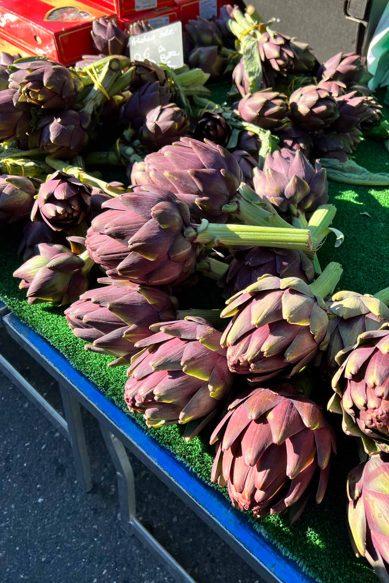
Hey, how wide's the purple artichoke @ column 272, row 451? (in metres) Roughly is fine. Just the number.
0.09
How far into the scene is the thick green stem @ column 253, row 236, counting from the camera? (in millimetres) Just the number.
633
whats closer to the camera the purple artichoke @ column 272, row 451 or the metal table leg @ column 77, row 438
purple artichoke
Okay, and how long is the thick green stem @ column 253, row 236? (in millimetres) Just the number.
106
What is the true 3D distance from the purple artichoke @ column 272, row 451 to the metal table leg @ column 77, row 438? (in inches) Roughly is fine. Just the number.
14
